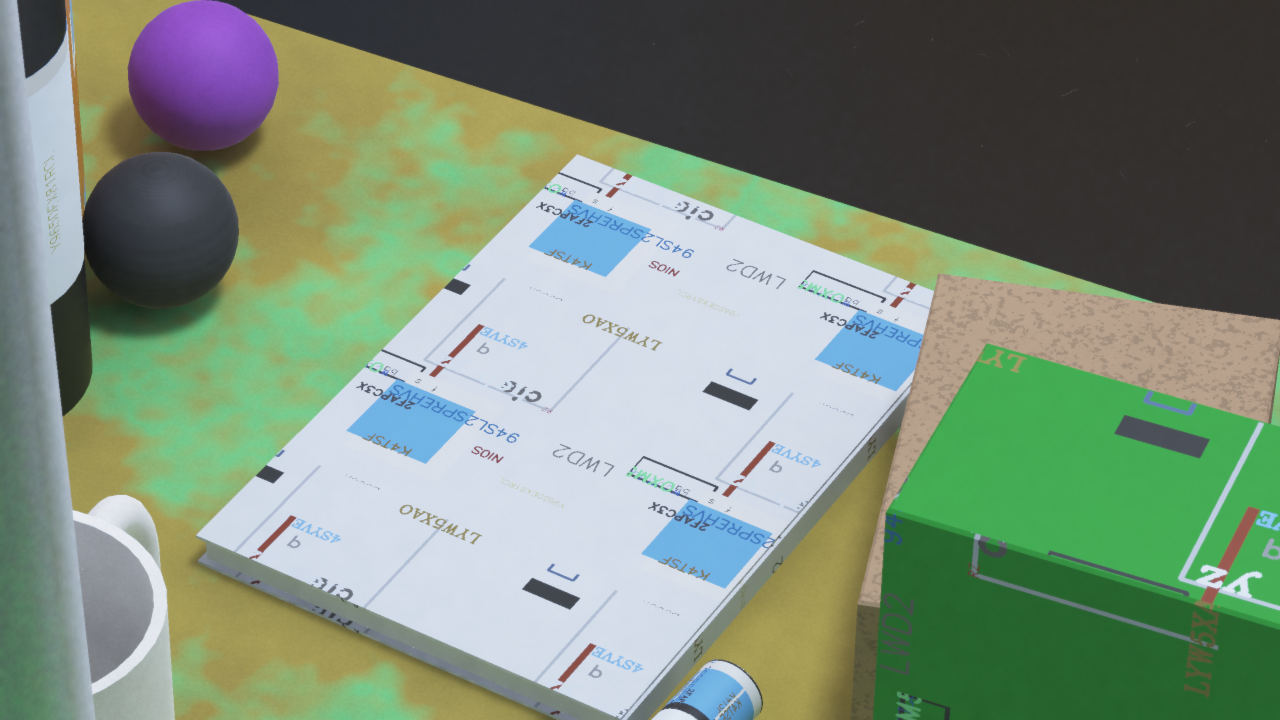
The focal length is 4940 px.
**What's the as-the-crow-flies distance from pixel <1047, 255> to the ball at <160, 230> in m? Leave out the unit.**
1.14

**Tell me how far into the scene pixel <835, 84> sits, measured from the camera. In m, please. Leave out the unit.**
2.52

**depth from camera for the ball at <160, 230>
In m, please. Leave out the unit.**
1.33

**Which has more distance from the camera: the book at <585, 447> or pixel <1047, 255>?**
pixel <1047, 255>

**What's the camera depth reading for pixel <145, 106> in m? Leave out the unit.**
1.39

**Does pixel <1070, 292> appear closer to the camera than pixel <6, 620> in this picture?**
no

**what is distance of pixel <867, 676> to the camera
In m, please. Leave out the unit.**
1.21

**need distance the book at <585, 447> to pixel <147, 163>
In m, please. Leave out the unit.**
0.15

